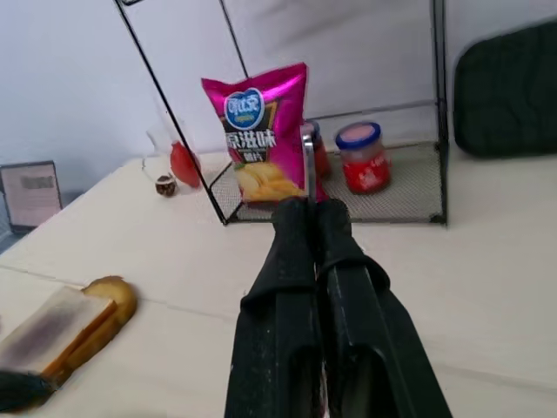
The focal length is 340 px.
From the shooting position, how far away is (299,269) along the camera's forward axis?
6.8 cm

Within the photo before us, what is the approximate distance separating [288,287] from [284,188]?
37.5 centimetres

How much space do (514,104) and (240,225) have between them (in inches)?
14.58

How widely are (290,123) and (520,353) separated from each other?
0.985ft

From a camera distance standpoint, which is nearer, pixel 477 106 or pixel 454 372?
pixel 454 372

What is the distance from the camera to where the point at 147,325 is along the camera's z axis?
382 millimetres

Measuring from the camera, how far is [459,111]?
42.5 centimetres

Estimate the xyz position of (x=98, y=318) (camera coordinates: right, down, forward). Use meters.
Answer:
(-0.194, 0.121, 0.375)

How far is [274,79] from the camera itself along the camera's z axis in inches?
15.31

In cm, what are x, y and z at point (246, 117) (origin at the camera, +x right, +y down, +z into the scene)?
(-3.3, -10.7, 40.2)

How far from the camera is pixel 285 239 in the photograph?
0.08 metres

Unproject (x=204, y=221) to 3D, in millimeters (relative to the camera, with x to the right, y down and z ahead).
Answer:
(-109, 20, 531)

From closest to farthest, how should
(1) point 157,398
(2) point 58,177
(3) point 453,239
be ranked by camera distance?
(1) point 157,398
(3) point 453,239
(2) point 58,177

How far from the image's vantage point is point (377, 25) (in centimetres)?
46.8

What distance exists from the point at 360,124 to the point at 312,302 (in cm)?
41.5

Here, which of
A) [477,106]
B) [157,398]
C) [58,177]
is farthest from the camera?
[58,177]

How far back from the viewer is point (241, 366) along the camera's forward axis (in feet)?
0.19

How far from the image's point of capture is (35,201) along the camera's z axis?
104.6 cm

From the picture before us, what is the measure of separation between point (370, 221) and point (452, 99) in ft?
0.63

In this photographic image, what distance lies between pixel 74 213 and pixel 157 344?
0.50 metres

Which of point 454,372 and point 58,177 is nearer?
point 454,372

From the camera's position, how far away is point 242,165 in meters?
0.44

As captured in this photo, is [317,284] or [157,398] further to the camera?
[157,398]
